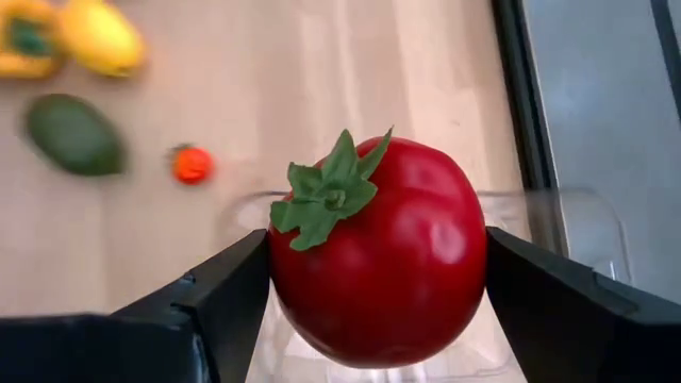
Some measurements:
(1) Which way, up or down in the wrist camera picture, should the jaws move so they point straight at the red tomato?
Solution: up
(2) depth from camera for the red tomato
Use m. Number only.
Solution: 0.079
